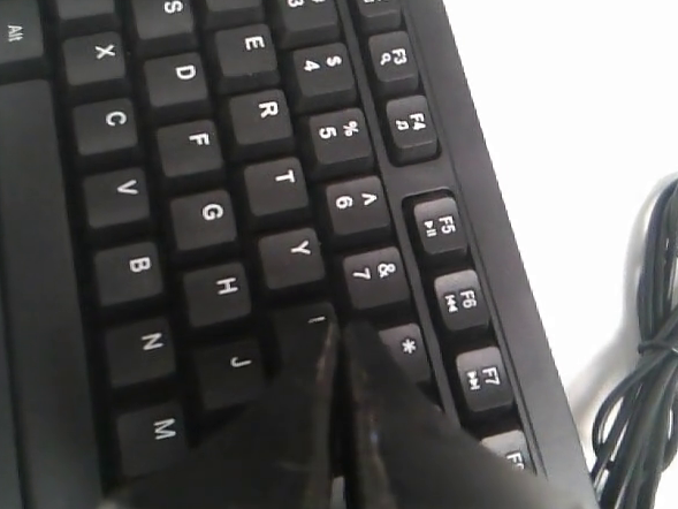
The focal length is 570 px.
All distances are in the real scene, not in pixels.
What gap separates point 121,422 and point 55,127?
0.07 metres

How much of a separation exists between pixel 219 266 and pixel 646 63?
0.500 ft

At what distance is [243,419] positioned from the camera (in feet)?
0.25

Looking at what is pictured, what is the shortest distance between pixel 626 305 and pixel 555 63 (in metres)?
0.08

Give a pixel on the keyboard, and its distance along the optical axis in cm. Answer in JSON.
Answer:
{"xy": [197, 153], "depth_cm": 14.0}

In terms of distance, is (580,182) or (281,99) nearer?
(281,99)

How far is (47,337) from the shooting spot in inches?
5.11

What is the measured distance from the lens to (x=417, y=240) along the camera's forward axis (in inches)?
5.54

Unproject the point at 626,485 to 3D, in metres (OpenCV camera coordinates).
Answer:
(0.072, 0.057, 0.145)

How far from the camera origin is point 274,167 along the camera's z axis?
141mm

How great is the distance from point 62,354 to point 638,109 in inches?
7.06

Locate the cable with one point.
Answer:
[656,372]

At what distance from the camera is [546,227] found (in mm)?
170

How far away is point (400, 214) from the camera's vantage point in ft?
0.47

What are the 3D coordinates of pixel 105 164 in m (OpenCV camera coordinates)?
(-0.057, -0.022, 0.139)

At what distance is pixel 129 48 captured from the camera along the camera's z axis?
146mm

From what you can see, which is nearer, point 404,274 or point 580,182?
point 404,274

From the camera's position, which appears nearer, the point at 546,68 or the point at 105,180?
the point at 105,180

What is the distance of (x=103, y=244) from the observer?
5.33 inches
